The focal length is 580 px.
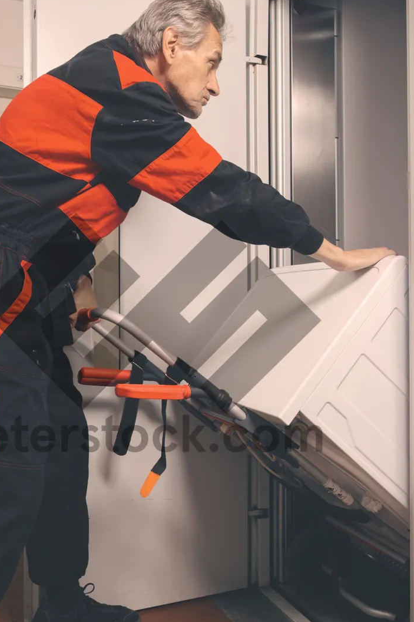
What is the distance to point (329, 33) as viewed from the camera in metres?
2.22

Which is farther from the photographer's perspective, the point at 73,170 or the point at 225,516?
the point at 225,516

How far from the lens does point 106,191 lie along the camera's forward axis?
123 centimetres

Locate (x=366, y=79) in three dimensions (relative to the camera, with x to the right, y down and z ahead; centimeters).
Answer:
(61, -89, 233)

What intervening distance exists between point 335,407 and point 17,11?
313cm

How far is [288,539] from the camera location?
204 cm

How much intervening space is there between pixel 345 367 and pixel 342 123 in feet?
4.30

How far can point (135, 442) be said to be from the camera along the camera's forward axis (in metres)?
1.74

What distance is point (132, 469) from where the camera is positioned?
1734mm

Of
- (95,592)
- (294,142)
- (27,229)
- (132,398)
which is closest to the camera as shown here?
(27,229)

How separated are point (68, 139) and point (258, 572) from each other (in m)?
1.53

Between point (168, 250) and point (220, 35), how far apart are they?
617 mm

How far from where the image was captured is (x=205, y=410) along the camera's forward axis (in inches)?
58.3

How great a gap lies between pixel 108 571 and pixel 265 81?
168 centimetres

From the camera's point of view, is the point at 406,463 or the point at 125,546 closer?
the point at 406,463

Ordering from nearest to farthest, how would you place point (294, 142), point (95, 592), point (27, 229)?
point (27, 229) < point (95, 592) < point (294, 142)

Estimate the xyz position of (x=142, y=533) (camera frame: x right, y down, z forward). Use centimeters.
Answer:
(-20, 68, 175)

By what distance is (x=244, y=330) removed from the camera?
5.06 feet

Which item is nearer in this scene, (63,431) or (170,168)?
(170,168)

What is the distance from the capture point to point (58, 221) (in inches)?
46.4

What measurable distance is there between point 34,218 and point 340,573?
1444mm

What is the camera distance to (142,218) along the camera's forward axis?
1.77 m

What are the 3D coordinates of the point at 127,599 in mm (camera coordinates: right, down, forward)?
(-244, 881, 1740)
